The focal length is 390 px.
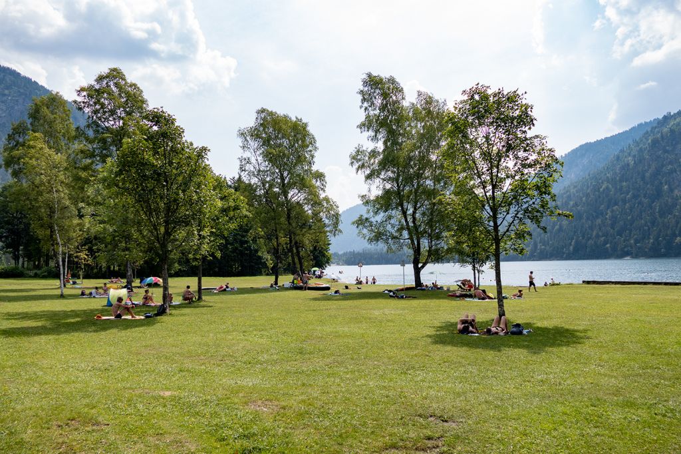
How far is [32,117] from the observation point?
49.6 meters

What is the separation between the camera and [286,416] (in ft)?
24.9

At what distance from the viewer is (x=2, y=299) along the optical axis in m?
28.6

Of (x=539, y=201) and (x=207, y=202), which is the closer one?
(x=539, y=201)

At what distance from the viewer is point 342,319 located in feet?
68.9

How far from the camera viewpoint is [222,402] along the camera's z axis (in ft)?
27.0

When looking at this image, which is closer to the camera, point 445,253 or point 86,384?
point 86,384

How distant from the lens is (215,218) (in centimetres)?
2903

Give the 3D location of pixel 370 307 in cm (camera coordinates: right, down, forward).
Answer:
(212, 560, 2717)

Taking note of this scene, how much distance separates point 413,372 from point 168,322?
48.4ft

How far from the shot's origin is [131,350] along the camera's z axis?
13.4 m

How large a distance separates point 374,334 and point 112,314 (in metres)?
15.8

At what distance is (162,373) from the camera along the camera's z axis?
34.4 ft

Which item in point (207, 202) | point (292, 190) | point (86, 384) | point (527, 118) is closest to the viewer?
point (86, 384)

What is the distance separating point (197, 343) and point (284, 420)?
27.3 ft

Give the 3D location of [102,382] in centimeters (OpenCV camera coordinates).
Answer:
(-583, 380, 951)

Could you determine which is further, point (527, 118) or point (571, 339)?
point (527, 118)

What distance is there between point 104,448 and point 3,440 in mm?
1735

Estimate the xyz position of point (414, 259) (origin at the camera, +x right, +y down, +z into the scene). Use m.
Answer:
(8.11, 3.53, 42.50)

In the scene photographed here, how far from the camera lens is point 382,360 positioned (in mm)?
11961

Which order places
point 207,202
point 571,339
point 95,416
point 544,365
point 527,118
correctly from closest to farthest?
1. point 95,416
2. point 544,365
3. point 571,339
4. point 527,118
5. point 207,202

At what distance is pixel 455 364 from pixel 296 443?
6.48 metres

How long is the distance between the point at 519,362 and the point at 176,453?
982 cm
